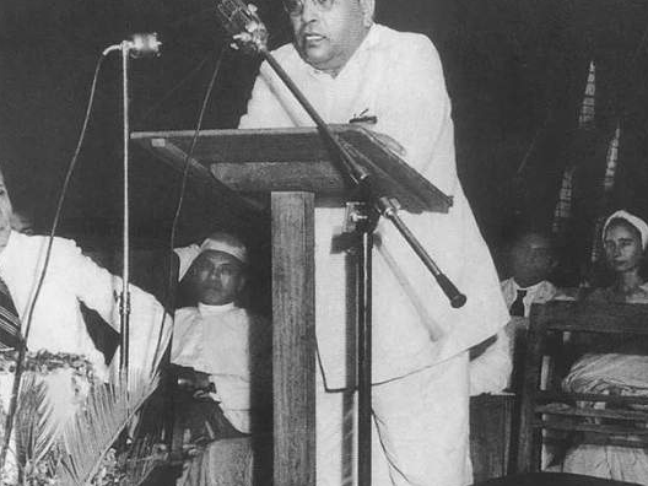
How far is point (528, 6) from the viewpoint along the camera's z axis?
342 centimetres

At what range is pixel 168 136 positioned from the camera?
2.06 metres

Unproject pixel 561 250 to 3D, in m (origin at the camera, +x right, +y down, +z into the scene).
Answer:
(0.85, 0.03, 3.62)

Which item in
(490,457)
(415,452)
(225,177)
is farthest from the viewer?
(490,457)

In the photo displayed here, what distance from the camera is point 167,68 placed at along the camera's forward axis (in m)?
3.94

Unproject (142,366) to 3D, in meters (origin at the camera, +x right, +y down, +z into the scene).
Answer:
(-0.65, 0.44, 3.71)

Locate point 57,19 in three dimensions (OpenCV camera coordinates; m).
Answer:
(-0.99, -0.84, 3.87)

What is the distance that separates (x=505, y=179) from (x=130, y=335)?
1476mm

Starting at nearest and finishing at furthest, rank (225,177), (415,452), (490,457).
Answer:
(225,177), (415,452), (490,457)

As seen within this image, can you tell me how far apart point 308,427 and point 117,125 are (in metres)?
2.16

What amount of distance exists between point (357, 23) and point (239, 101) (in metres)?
1.10

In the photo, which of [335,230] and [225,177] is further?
[335,230]

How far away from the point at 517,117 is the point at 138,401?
1.62 metres

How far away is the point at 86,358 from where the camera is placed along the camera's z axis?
3.70 metres

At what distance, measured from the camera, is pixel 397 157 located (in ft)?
6.37

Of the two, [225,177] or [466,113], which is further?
[466,113]

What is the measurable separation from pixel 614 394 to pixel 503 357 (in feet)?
1.40

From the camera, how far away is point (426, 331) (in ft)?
9.30

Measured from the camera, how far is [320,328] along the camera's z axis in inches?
114

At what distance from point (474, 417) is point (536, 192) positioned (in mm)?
850

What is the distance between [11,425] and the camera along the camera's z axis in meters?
3.26

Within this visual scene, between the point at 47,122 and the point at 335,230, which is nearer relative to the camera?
the point at 335,230

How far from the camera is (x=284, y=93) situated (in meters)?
2.97
